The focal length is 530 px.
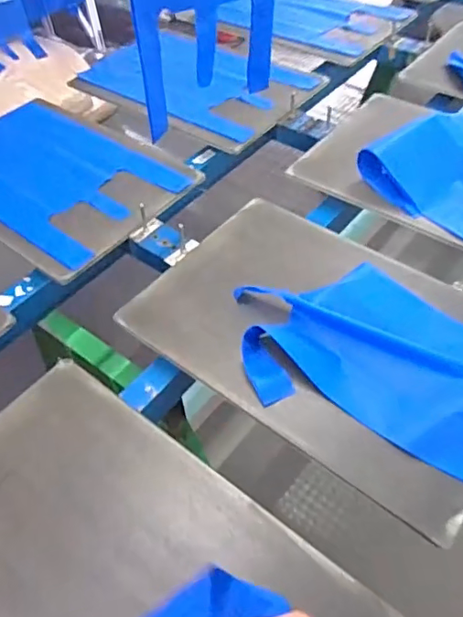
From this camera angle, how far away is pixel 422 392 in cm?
73.9

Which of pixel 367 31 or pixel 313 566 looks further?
pixel 367 31

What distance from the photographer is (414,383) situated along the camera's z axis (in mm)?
746

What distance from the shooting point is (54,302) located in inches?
44.01

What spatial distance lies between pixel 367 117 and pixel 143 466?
97.3 cm

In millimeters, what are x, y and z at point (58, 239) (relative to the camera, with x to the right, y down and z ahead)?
(-347, -135, 1047)

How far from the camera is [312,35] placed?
158.9 cm

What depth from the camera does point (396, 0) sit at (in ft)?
6.146

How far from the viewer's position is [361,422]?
75.3 centimetres

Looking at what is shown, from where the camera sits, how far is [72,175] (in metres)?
1.173

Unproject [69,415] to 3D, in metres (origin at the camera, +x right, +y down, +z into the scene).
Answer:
(-0.238, 0.158, 0.768)

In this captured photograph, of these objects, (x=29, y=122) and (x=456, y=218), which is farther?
(x=29, y=122)

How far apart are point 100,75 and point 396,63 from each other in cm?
87.2

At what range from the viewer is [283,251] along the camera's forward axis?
104.7cm

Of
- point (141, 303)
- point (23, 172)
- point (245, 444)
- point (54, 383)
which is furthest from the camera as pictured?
point (245, 444)

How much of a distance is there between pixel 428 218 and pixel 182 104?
0.715m

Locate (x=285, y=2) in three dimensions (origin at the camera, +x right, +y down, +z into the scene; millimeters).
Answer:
(167, -952, 1658)

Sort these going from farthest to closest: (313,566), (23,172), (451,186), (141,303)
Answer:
(23,172)
(451,186)
(141,303)
(313,566)

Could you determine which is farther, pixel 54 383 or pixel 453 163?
pixel 453 163

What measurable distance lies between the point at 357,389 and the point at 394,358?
0.231ft

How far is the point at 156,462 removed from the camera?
714mm

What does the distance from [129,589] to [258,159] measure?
6.256ft

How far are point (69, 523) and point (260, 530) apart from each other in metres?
0.244
